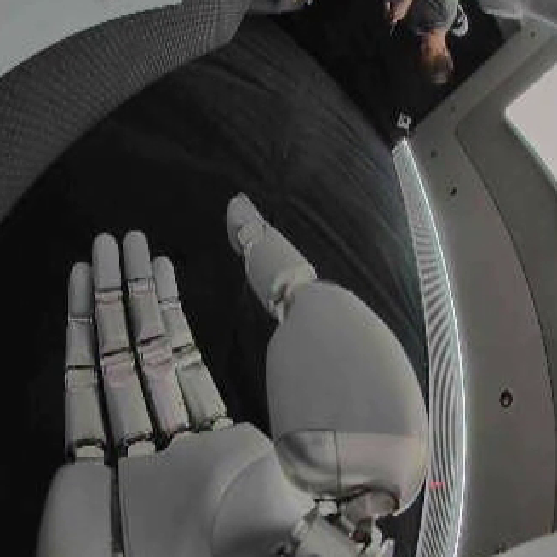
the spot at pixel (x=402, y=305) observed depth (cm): 127.1
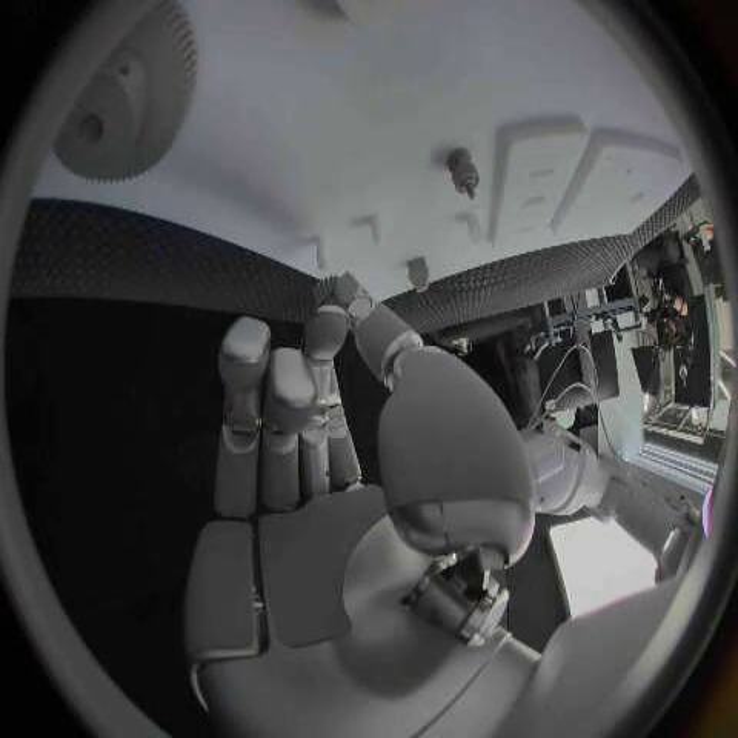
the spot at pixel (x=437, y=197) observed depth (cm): 11.0
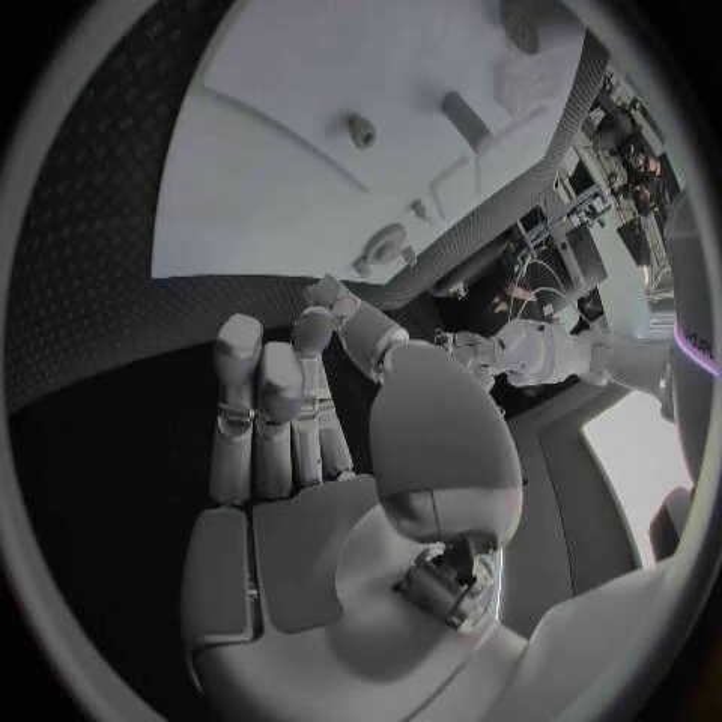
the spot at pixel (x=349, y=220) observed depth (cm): 18.2
